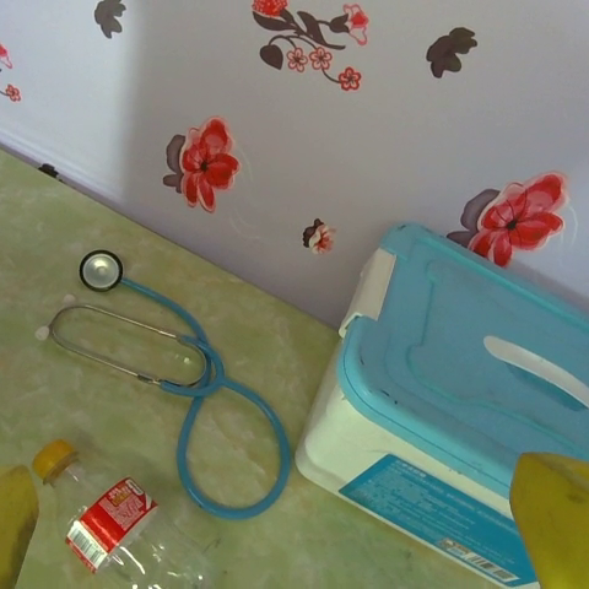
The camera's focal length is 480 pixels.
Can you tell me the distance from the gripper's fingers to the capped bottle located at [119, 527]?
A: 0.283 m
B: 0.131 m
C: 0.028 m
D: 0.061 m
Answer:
A
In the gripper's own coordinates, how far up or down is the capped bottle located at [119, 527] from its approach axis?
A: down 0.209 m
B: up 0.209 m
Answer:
A
